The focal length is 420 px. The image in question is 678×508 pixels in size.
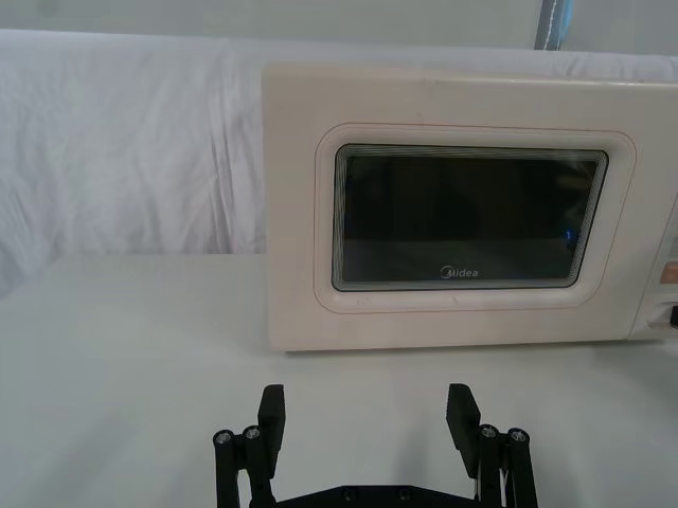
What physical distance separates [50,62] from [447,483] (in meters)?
0.71

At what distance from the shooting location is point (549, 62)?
64.6 centimetres

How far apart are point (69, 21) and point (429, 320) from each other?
0.85 meters

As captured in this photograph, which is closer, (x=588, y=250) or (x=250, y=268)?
(x=588, y=250)

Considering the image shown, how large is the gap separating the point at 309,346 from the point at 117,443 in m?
0.17

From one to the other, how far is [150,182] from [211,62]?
0.20m

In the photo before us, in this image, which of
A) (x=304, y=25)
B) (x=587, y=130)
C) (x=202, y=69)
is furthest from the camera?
(x=304, y=25)

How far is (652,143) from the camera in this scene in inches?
13.31

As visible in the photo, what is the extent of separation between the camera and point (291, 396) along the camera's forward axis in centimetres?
35.7

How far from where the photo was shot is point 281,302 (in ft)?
1.18

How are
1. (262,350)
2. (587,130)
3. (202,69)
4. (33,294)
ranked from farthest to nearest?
(202,69) → (33,294) → (262,350) → (587,130)

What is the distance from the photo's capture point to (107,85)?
602 mm

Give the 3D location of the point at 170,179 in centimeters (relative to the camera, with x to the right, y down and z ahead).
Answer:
(-27.1, -12.0, 65.9)

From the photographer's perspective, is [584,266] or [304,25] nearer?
[584,266]

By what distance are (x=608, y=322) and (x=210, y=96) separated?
588 millimetres

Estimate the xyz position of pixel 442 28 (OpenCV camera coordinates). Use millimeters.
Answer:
(203, -461, 845)

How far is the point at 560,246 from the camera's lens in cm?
37.6

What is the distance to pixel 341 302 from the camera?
1.206 feet

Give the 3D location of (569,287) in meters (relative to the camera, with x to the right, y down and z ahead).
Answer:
(0.214, 0.030, 0.392)

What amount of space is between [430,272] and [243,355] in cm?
19.9

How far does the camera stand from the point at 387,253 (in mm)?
360

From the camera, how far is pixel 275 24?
0.82 metres

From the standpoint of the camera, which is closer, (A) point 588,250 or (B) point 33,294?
(A) point 588,250
